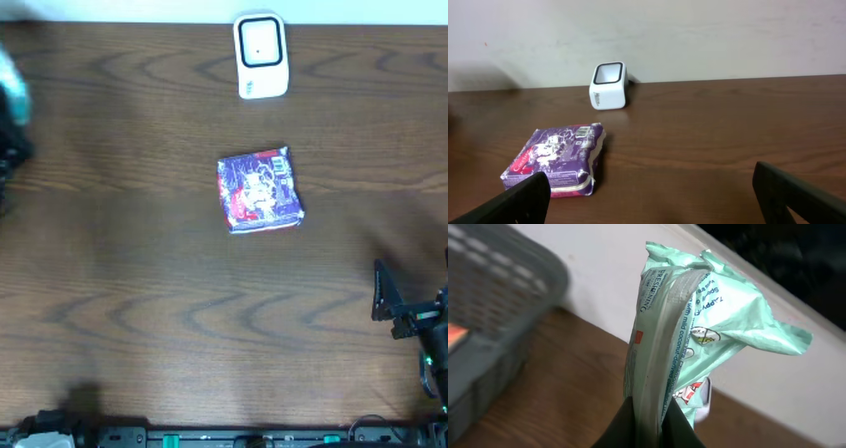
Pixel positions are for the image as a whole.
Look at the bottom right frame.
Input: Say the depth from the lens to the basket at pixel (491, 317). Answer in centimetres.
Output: The depth is 38.2 cm.
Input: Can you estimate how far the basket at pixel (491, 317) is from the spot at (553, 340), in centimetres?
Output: About 17.0 cm apart.
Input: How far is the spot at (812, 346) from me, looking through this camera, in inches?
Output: About 21.4 in.
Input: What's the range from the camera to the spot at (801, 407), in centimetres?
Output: About 71.5 cm.
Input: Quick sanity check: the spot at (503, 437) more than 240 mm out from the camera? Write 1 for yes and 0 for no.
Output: 1
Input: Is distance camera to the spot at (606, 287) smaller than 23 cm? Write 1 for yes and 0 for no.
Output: 0
